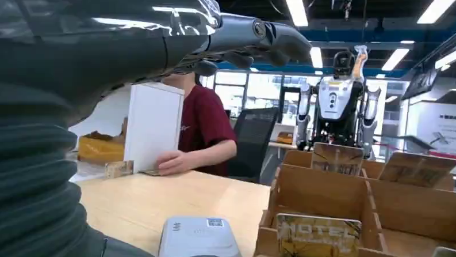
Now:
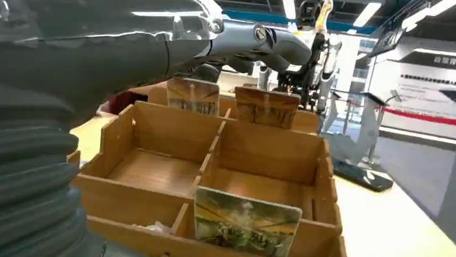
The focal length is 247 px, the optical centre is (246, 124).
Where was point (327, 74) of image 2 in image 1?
[369, 120]
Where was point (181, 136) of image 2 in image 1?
[324, 195]
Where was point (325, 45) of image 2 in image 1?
[363, 92]
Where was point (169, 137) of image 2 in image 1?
[312, 196]
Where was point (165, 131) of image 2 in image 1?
[308, 190]
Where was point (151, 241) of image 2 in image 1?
out of view
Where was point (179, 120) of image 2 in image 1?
[322, 180]
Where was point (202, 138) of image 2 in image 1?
[345, 197]
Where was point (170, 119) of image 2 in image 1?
[314, 180]
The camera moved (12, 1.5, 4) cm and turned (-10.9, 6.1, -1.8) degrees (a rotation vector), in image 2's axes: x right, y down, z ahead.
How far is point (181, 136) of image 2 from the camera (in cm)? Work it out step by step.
In image 1: (324, 195)
Lens distortion: small
Corrected for the turn = (324, 195) rotated by (10.9, -6.1, 1.8) degrees = (292, 147)
Parallax in x = 292 - 181 = 111 px
Pixels from centre = 292 - 246 = 46 px
Depth = (focal length · move right - pixels from centre · move ahead) / parallax = (247 · 12 - 46 · 4) / 111 = (2964 - 184) / 111 = 2780 / 111 = 25.0 cm
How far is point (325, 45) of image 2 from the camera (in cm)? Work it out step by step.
In image 1: (363, 92)
Lens distortion: small
Corrected for the turn = (363, 92) rotated by (10.9, -6.1, 1.8) degrees = (338, 48)
Parallax in x = 338 - 325 = 13 px
Pixels from centre = 338 - 246 = 92 px
Depth = (focal length · move right - pixels from centre · move ahead) / parallax = (247 · 12 - 92 · 4) / 13 = (2964 - 368) / 13 = 2596 / 13 = 199.7 cm
